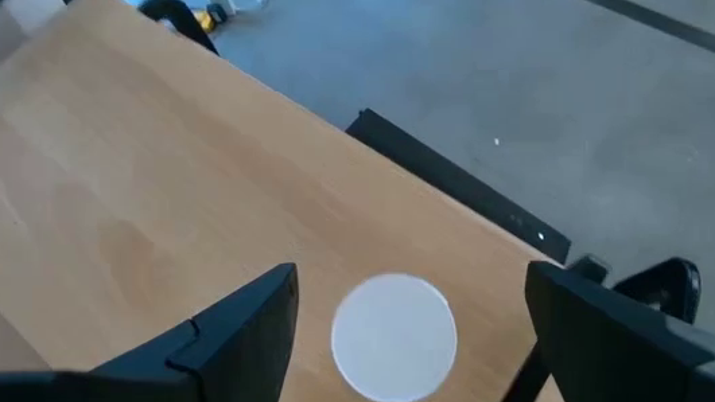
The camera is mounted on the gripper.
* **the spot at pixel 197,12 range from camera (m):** 1.7
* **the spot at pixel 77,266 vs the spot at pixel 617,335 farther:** spot at pixel 77,266
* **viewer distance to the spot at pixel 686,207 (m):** 1.2
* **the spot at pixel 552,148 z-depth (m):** 1.3
